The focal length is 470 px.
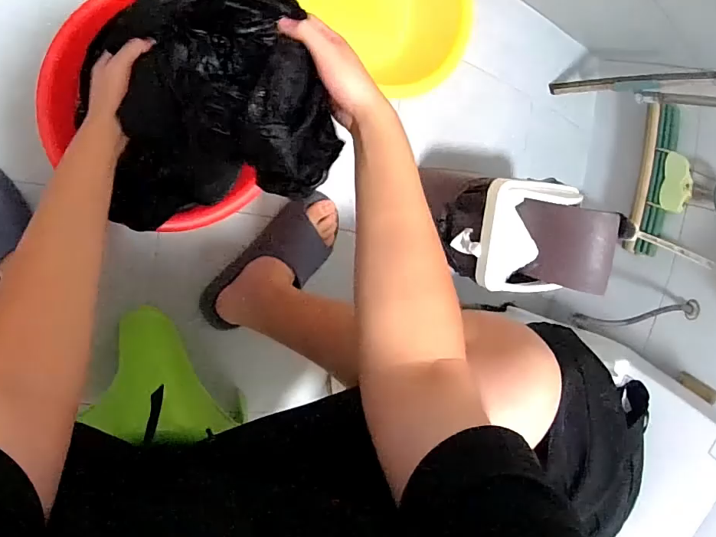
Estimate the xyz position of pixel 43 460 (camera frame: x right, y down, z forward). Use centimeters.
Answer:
(-19.8, 13.4, 24.4)

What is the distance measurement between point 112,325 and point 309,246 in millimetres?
354

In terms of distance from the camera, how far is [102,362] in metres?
0.610

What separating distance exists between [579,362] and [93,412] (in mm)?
763

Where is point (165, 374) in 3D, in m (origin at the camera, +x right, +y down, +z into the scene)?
(-0.275, 0.159, 0.640)

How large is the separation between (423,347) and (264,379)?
60.9cm

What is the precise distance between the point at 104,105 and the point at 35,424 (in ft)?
0.991

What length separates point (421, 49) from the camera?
30.91 inches

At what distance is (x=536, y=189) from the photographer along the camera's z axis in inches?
29.38

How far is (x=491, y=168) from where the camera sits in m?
1.028

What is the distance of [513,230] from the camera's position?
0.761 metres

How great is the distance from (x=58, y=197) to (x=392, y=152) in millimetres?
310

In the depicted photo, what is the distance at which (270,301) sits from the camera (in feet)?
2.298

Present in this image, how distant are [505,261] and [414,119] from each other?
0.342 metres

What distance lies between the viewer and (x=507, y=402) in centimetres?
43.8

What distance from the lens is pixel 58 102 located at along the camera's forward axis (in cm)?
48.3

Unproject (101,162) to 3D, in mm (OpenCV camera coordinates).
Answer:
(-231, -100, 379)

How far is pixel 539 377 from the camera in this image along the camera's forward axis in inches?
18.33
